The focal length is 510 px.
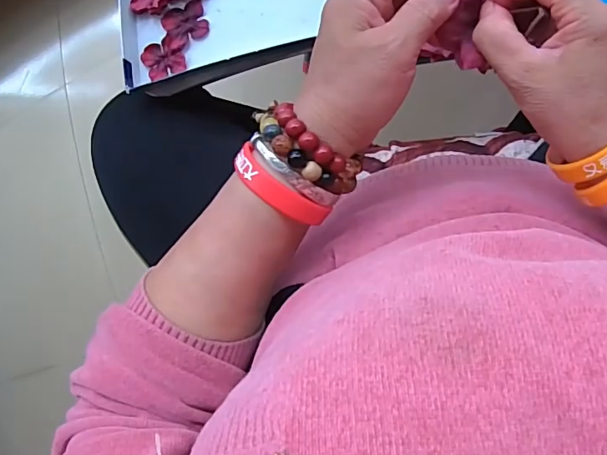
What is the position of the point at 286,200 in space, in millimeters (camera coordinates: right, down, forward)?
(-9, -14, 264)

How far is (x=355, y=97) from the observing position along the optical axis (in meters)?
0.243

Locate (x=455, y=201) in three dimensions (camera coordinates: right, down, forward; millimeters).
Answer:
(86, -16, 285)

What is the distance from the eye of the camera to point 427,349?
0.481ft

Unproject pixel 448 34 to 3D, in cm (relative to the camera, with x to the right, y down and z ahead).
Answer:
(7.4, -11.2, 26.9)

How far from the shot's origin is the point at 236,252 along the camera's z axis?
0.885 feet

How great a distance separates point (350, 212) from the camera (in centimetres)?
32.0

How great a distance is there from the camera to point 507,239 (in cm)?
20.4

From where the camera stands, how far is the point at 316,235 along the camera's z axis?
32.5 cm

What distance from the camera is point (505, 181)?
29.5 centimetres

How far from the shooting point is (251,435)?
0.143 metres

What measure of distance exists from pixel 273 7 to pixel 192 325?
0.327m

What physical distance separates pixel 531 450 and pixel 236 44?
1.468 feet

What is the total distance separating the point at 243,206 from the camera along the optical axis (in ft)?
0.879
